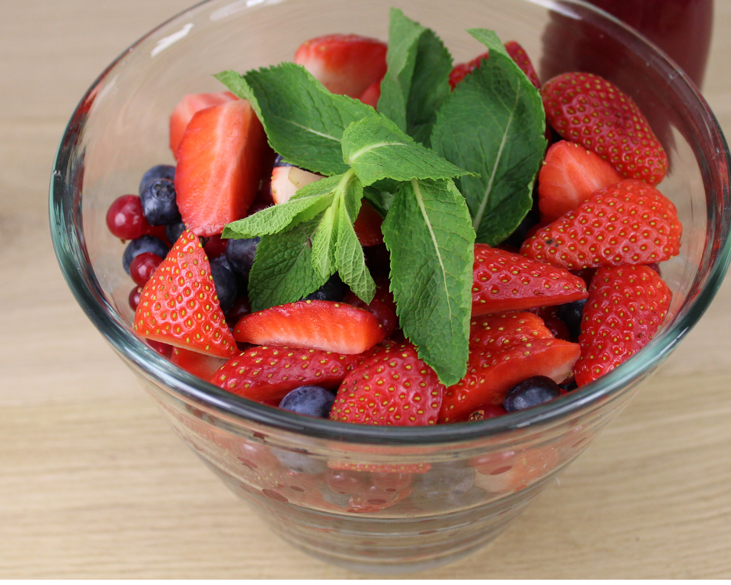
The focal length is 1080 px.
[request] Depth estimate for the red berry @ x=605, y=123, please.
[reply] 0.293 m.
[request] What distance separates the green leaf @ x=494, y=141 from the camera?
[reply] 0.281 m.
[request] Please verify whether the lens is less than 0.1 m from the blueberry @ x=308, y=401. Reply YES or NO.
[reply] NO.
